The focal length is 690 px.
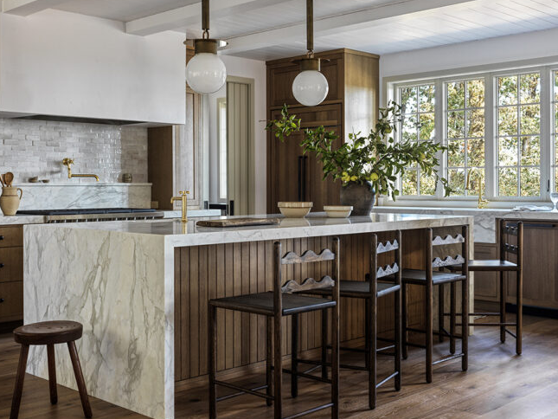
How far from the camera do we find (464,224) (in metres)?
4.86

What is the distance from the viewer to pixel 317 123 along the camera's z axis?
25.2 feet

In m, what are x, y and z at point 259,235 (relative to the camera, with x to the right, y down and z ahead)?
(-0.10, 0.13, 3.47)

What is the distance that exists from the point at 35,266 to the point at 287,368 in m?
1.63

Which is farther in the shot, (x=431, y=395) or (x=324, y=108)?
(x=324, y=108)

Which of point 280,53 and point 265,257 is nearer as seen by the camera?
point 265,257

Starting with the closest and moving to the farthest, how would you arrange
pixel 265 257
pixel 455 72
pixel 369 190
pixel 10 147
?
pixel 265 257
pixel 369 190
pixel 10 147
pixel 455 72

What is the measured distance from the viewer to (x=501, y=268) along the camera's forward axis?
4.67 metres

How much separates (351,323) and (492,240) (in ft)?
7.35

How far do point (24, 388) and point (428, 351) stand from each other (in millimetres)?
2281

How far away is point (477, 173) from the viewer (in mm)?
7268

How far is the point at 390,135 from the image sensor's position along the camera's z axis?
26.0 feet

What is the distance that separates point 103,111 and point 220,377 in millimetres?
3092

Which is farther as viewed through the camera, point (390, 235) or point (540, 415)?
point (390, 235)

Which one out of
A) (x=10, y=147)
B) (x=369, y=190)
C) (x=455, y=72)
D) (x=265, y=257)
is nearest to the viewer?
(x=265, y=257)

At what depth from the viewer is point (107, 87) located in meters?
6.14

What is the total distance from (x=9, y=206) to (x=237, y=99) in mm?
3332

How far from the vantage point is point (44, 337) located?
318 cm

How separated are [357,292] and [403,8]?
9.73 ft

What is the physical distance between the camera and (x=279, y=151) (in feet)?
26.4

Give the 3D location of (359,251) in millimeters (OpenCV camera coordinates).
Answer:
(551, 287, 4756)

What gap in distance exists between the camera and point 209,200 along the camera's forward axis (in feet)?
31.7

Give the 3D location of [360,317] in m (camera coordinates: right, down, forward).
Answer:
(0.57, 0.75, 4.85)
